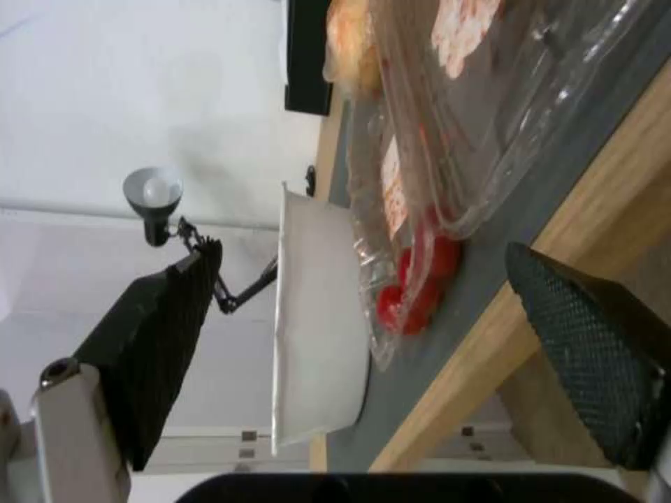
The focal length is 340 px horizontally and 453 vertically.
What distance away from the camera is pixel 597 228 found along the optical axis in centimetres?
11.5

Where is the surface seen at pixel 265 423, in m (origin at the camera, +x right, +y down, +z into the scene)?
(-0.225, 0.413, 1.077)

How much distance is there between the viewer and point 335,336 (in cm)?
31.6

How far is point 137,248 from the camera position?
1.086 meters

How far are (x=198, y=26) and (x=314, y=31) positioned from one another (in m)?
0.277

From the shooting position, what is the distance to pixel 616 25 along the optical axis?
0.343 ft

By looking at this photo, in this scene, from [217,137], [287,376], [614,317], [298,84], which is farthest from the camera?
[217,137]

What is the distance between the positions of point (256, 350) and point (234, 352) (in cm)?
8.1

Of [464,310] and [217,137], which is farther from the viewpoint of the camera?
[217,137]

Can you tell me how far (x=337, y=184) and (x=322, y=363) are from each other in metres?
0.313

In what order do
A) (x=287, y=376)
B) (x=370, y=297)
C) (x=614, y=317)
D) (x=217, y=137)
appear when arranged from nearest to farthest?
1. (x=614, y=317)
2. (x=370, y=297)
3. (x=287, y=376)
4. (x=217, y=137)

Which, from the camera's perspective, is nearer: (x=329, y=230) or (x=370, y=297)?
(x=370, y=297)

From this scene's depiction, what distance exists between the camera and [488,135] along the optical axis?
158 mm

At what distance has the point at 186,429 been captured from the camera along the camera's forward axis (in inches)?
40.47

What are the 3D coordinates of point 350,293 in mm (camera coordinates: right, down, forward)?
(14, 31, 328)

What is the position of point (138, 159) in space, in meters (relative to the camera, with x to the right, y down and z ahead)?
(-0.541, -0.186, 0.926)

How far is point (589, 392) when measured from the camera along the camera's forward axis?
0.083 meters

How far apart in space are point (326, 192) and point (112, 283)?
881 mm

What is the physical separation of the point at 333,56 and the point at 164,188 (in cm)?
65.8

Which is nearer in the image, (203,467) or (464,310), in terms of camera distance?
(464,310)

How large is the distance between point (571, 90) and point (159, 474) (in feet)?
3.661

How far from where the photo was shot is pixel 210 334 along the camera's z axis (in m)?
1.271

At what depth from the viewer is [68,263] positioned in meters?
1.089
